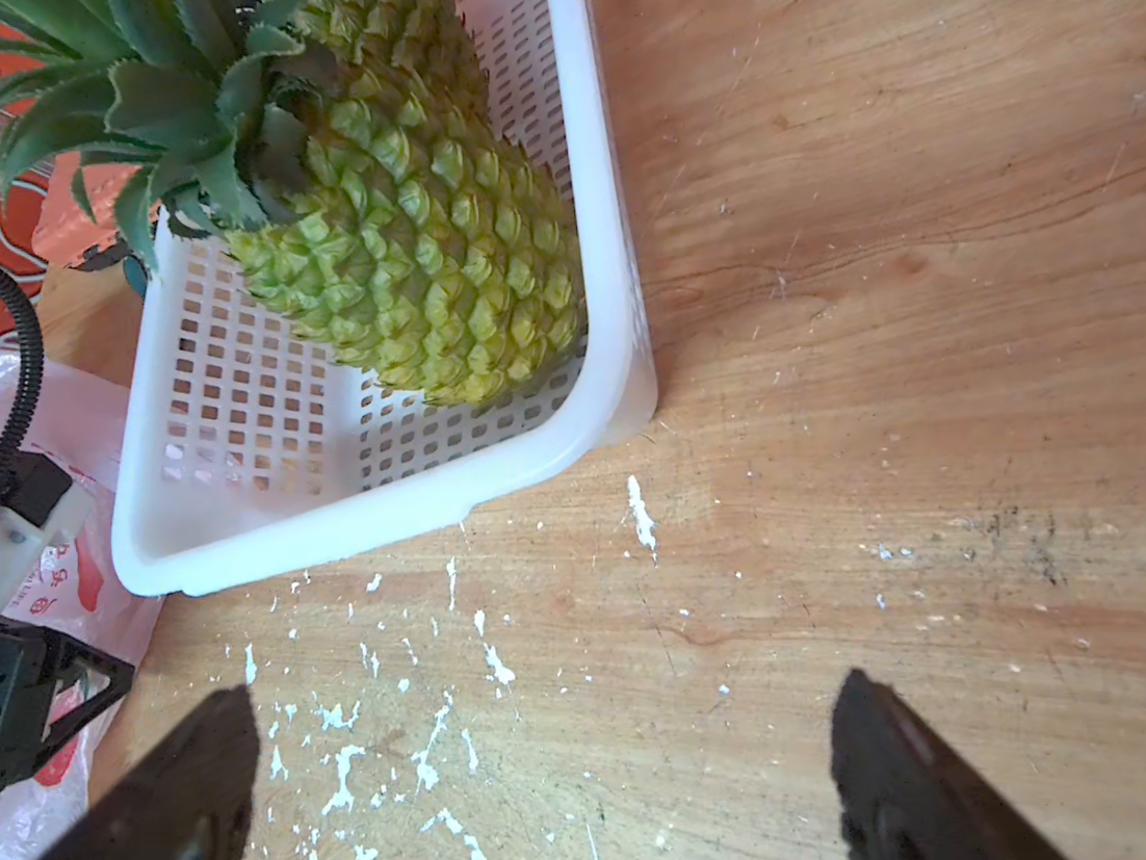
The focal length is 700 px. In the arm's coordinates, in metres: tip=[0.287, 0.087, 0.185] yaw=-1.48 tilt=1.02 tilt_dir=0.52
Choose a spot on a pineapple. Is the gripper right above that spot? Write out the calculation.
Pineapple: at (395, 228)
Where the gripper would land: (856, 695)
Gap right in the picture ~ -0.094 m
Gap up in the picture ~ 0.129 m
Picture right, in the arm's axes = (cos(yaw), sin(yaw)) = (cos(-1.48), sin(-1.48)) = (0.091, -0.996)
Picture up, in the arm's axes = (-sin(yaw), cos(yaw)) = (0.996, 0.091)
Move = gap right * picture right + gap up * picture up = -0.094 * (0.091, -0.996) + 0.129 * (0.996, 0.091) = (0.120, 0.105) m
New position = tip + move = (0.287, 0.087) + (0.120, 0.105) = (0.407, 0.192) m
Length of the move = sqrt(0.120**2 + 0.105**2) = 0.159 m
Lined up (within 0.02 m)? 0.159 >= 0.02, so no
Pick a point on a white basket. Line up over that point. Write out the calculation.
White basket: at (284, 466)
Where the gripper would land: (856, 695)
Gap right in the picture ~ -0.262 m
Gap up in the picture ~ 0.096 m
Picture right, in the arm's axes = (cos(yaw), sin(yaw)) = (cos(-1.48), sin(-1.48)) = (0.091, -0.996)
Picture up, in the arm's axes = (-sin(yaw), cos(yaw)) = (0.996, 0.091)
Move = gap right * picture right + gap up * picture up = -0.262 * (0.091, -0.996) + 0.096 * (0.996, 0.091) = (0.072, 0.270) m
New position = tip + move = (0.287, 0.087) + (0.072, 0.270) = (0.359, 0.357) m
Length of the move = sqrt(0.072**2 + 0.270**2) = 0.279 m
Lined up already (within 0.02 m)? 0.279 >= 0.02, so no
